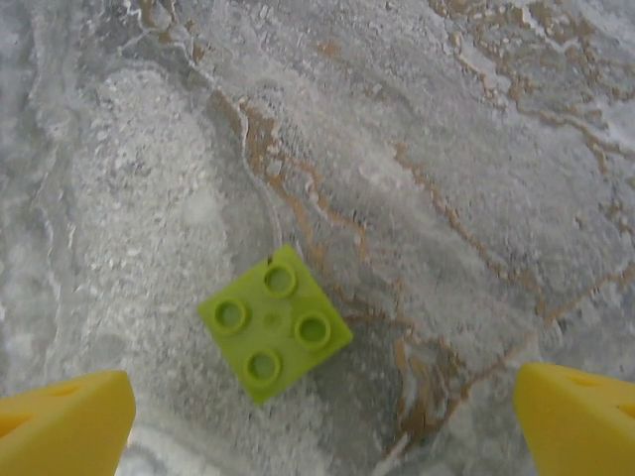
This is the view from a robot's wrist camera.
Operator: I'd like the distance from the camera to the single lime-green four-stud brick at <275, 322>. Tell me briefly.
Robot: In camera coordinates, the single lime-green four-stud brick at <275, 322> has a depth of 0.104 metres.
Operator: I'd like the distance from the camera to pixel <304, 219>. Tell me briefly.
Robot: In camera coordinates, pixel <304, 219> has a depth of 0.129 metres.
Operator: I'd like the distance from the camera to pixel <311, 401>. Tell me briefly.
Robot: In camera coordinates, pixel <311, 401> has a depth of 0.118 metres.
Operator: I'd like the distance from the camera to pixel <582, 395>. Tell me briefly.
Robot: In camera coordinates, pixel <582, 395> has a depth of 0.073 metres.
